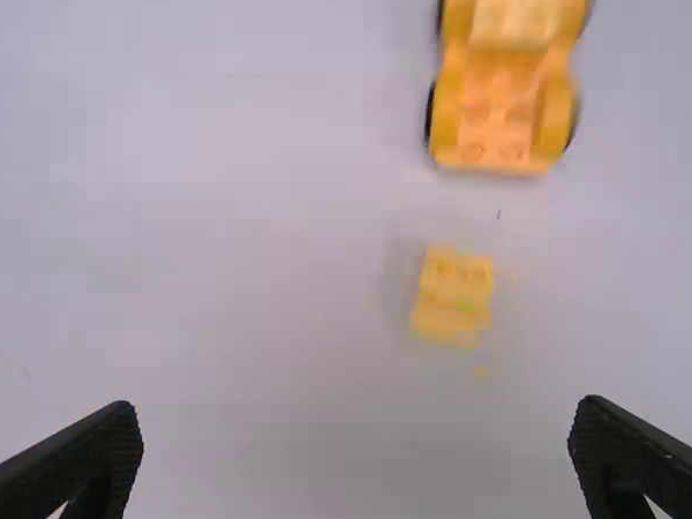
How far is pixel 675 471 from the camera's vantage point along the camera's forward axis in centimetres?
6.4

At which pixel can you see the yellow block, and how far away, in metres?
(451,296), 0.207 metres

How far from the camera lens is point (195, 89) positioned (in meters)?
0.23

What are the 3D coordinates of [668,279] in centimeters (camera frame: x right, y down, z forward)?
(14.4, 0.9, 19.6)

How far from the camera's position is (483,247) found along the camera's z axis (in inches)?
8.25

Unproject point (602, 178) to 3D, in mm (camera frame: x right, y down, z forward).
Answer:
(114, -36, 196)

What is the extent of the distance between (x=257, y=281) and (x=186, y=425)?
9.5 cm

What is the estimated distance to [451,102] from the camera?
0.597ft

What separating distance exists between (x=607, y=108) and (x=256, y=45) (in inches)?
6.42

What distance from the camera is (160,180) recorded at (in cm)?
23.6

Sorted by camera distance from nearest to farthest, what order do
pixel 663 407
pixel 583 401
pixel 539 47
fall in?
pixel 583 401, pixel 539 47, pixel 663 407

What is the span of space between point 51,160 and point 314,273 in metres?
0.16

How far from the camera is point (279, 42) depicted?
0.21 meters

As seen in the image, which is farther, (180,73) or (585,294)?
(180,73)

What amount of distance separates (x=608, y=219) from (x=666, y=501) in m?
0.16

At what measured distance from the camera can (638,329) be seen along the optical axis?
0.20 meters

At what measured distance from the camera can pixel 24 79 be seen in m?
0.24

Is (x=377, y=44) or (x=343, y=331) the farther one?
(x=343, y=331)
